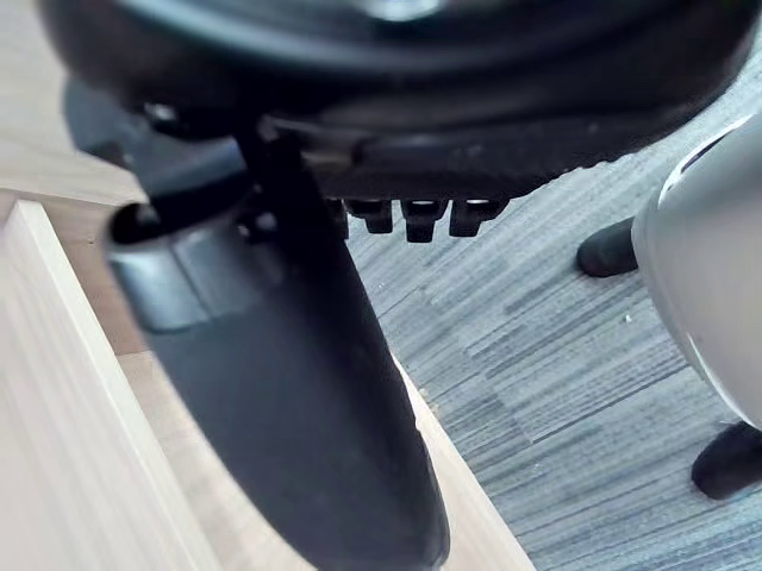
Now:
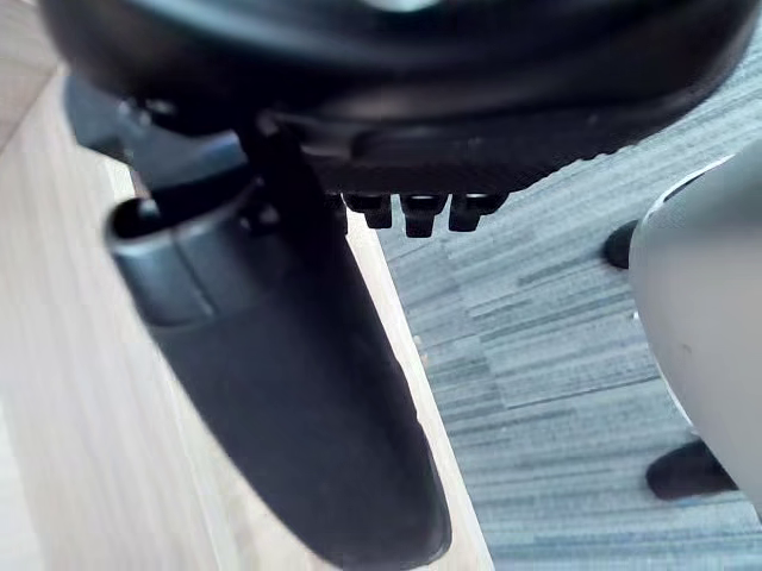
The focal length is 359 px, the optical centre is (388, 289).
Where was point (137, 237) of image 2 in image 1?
on the gripper
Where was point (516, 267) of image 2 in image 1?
[499, 297]
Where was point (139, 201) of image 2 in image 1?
on the gripper
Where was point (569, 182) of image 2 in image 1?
[525, 209]
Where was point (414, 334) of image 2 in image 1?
[419, 387]
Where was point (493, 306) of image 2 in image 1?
[489, 341]
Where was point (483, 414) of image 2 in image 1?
[511, 454]
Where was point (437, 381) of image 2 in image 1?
[455, 430]
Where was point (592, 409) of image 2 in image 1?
[617, 422]
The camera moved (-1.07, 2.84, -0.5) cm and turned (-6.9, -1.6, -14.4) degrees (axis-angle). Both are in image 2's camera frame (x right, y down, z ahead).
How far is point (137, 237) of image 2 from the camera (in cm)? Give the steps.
Same point in image 1: it moves with the camera, so can't triangulate
Estimated depth ≈ 4.7 cm
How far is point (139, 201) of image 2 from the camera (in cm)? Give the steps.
Same point in image 1: it moves with the camera, so can't triangulate
Estimated depth ≈ 5.1 cm
